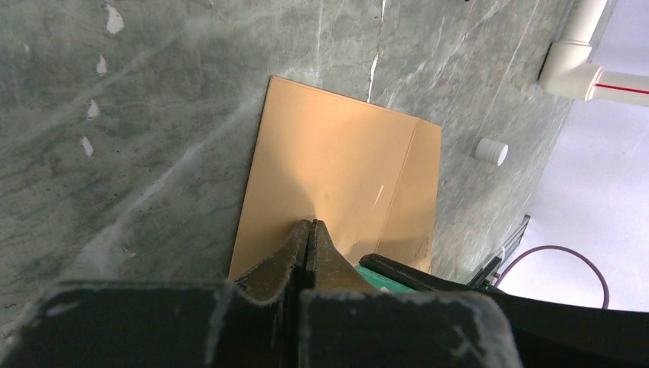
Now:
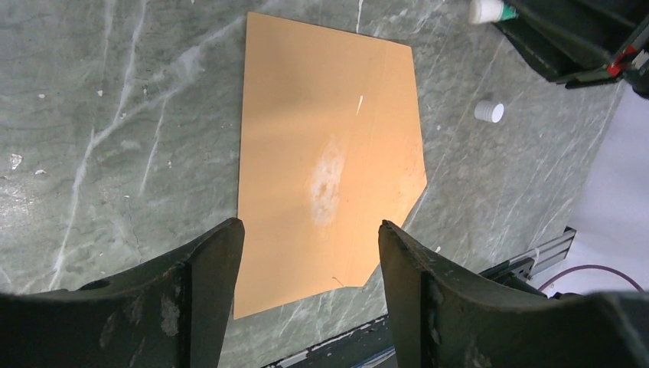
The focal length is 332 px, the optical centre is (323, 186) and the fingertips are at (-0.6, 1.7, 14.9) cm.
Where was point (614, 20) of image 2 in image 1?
out of view
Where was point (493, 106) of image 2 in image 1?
[494, 144]
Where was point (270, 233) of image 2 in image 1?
out of view
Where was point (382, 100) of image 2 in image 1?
[400, 187]
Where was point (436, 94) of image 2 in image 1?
[444, 150]
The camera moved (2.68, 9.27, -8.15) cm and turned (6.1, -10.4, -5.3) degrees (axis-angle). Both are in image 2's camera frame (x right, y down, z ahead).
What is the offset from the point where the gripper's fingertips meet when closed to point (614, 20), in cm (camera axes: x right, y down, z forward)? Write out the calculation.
Match in image 1: out of view, so can't triangulate
Depth by eye ≈ 20.3 cm
Right of the camera ≈ 18.0 cm
Down from the camera ≈ -10.3 cm
From the fingertips = (right, down, depth) − fingertips = (18.0, -10.3, 20.3) − (-0.6, 1.7, 14.9) = (18.6, -12.0, 5.4) cm
Would closing now pinch that exact spot? no
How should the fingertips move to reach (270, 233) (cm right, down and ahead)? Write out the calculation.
Match in image 1: out of view, so can't triangulate
Depth by eye ≈ 25.2 cm
Right of the camera = (x − centre x) × depth / focal length = (270 − 323) × 25.2 / 332 = -4.0 cm
Down from the camera = (y − centre y) × depth / focal length = (233 − 186) × 25.2 / 332 = 3.6 cm
From the fingertips = (right, down, depth) − fingertips = (-4.0, 3.6, 25.2) − (-0.6, 1.7, 14.9) = (-3.4, 1.9, 10.3) cm
Would closing now pinch that exact spot? no
